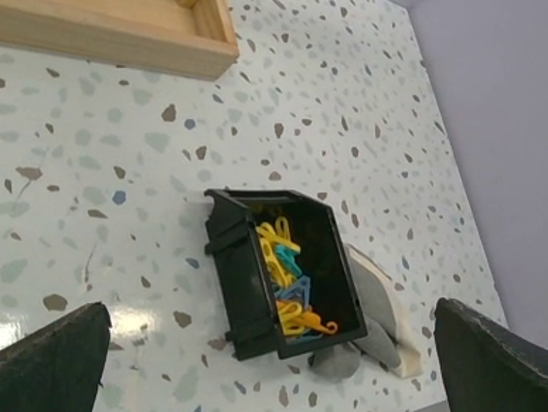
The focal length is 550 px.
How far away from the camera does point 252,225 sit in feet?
1.680

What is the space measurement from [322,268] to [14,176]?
1.011 feet

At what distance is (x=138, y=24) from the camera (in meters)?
0.551

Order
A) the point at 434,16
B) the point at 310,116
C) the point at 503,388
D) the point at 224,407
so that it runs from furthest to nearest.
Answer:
the point at 434,16 → the point at 310,116 → the point at 224,407 → the point at 503,388

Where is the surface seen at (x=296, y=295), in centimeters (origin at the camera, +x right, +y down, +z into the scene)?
(2.4, 9.3, 57.5)

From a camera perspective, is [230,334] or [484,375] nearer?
[484,375]

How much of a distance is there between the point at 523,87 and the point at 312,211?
51.7 cm

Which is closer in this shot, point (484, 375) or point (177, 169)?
point (484, 375)

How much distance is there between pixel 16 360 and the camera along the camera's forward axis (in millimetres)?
105

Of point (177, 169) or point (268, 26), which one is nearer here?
point (177, 169)

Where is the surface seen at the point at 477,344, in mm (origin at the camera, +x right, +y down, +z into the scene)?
(43, 29, 113)

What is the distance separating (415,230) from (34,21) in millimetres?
566

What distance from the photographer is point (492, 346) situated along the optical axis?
106 mm

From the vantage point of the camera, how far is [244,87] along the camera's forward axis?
0.695m

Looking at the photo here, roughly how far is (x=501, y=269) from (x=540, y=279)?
66mm

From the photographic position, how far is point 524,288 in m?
0.876

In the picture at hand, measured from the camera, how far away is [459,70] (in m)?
0.993

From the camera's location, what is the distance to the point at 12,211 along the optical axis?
1.511ft

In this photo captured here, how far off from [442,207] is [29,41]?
64.2cm

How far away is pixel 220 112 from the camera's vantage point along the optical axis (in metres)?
0.653

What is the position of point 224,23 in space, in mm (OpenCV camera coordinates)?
(-55, -207, 633)

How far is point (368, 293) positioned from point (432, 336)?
181mm

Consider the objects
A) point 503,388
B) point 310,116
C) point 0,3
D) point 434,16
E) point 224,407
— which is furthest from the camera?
point 434,16
